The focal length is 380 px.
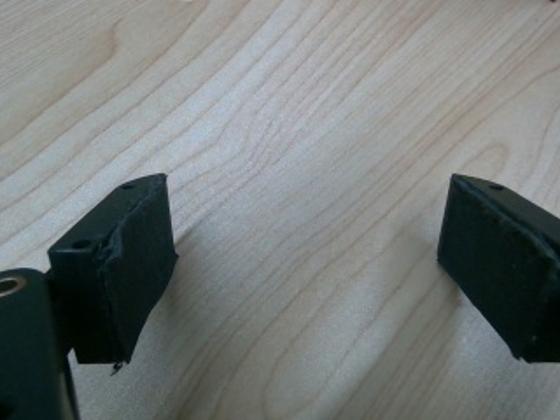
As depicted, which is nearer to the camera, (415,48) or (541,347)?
(541,347)

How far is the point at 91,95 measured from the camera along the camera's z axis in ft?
0.414

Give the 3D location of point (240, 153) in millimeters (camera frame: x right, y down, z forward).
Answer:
(-12, -18, 117)

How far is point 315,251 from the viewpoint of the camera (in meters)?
0.104

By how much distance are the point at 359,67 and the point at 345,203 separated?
0.176ft

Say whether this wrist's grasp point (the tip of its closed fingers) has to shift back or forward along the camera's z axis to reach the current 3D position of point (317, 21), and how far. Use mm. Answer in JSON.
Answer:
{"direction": "forward", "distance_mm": 30}

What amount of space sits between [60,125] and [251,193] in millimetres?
67

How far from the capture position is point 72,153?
0.117 m

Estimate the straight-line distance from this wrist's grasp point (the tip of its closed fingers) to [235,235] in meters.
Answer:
0.024

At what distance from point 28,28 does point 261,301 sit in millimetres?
133

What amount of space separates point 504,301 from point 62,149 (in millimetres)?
125

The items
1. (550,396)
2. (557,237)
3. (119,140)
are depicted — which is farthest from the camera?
(119,140)

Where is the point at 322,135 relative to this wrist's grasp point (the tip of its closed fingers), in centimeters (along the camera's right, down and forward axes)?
(0.4, -2.6, 0.9)

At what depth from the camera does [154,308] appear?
0.097 m

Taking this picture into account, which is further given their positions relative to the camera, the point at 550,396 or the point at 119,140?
the point at 119,140

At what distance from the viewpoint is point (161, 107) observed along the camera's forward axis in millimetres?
124

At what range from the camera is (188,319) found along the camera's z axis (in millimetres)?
96

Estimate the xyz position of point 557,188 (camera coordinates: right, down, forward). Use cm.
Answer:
(8.2, -0.7, 11.2)

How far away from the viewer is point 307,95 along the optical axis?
12.7cm

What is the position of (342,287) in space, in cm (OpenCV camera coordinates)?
(1.6, 2.0, 9.9)

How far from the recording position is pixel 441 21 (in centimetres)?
14.2

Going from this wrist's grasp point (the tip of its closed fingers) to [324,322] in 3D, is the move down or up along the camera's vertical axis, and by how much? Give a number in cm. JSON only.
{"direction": "down", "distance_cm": 2.6}

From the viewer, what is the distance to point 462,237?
84 mm

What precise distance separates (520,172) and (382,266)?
54 mm

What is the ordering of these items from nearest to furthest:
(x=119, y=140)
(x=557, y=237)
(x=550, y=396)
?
1. (x=557, y=237)
2. (x=550, y=396)
3. (x=119, y=140)

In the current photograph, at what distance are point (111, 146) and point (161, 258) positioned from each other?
2.06 inches
